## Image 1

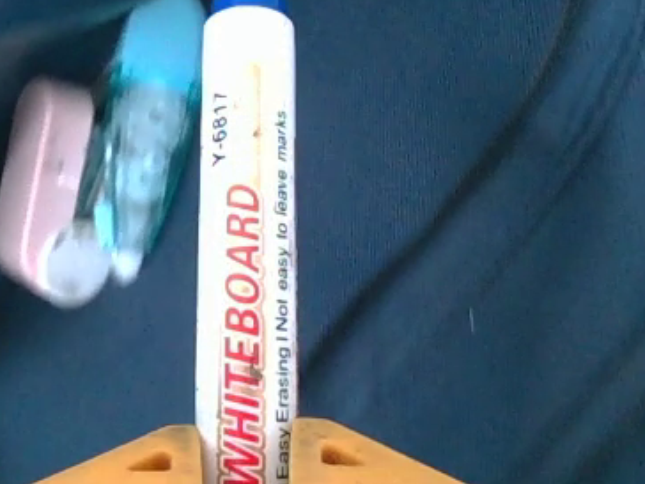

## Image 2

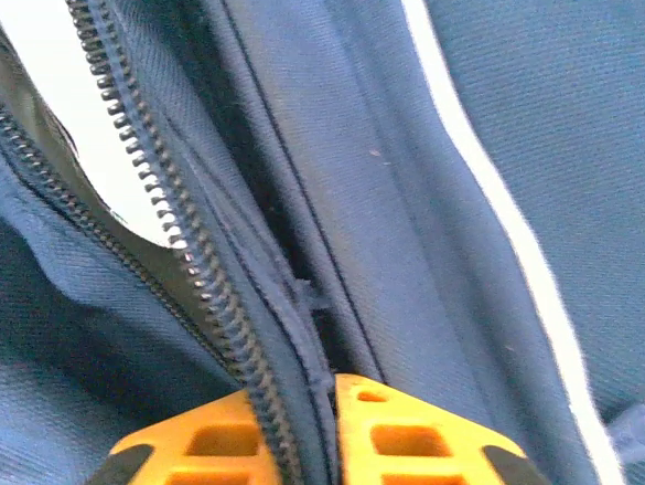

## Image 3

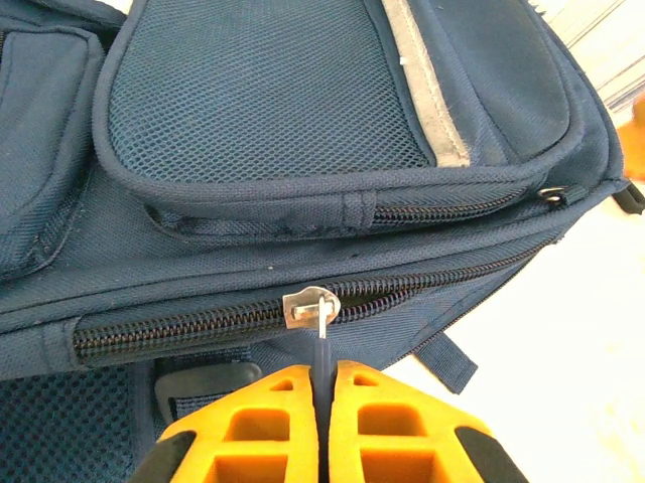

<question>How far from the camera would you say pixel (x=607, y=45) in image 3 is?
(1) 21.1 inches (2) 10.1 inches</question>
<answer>(1)</answer>
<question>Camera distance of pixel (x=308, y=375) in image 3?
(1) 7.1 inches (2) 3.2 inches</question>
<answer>(2)</answer>
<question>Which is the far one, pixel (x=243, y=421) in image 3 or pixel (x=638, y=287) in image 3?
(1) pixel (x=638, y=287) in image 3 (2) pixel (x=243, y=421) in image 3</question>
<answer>(1)</answer>
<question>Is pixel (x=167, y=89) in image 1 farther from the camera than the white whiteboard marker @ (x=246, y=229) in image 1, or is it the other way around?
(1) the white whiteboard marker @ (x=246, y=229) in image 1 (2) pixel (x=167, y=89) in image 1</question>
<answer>(2)</answer>
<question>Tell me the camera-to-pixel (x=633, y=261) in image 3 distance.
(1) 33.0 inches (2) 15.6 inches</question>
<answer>(2)</answer>
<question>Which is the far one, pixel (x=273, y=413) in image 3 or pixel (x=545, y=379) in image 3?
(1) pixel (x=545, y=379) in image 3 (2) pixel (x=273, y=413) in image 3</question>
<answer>(1)</answer>
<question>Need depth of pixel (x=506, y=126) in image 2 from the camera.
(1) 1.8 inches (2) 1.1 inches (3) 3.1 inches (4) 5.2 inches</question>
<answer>(4)</answer>
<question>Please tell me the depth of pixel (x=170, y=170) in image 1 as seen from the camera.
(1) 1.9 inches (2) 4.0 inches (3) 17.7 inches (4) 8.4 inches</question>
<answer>(4)</answer>
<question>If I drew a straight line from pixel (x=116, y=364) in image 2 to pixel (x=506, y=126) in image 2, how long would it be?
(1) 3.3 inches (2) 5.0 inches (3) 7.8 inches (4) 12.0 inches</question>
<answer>(2)</answer>
